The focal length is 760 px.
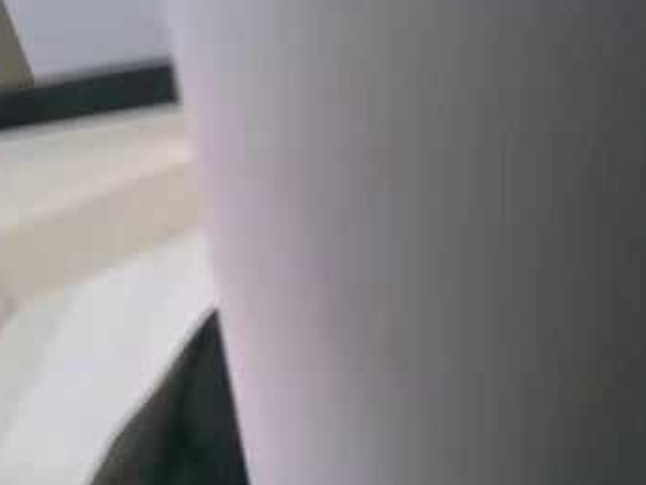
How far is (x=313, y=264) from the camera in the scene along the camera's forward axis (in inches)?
2.08

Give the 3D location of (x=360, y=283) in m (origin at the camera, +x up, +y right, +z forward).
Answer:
(-0.003, 0.003, 0.052)

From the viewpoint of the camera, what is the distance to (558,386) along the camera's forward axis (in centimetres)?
5.1

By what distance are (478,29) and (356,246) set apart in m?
0.02

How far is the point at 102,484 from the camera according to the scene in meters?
0.07

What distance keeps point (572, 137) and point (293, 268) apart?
0.02m

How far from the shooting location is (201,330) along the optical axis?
0.256 feet

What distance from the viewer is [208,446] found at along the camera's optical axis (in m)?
0.07

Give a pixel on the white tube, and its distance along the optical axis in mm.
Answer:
[543,205], 45 mm

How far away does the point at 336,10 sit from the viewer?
0.04 meters

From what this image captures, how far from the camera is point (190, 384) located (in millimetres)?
71

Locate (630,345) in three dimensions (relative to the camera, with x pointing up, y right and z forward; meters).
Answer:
(-0.007, 0.020, 0.049)

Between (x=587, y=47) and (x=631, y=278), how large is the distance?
0.01m

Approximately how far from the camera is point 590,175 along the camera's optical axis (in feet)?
0.14
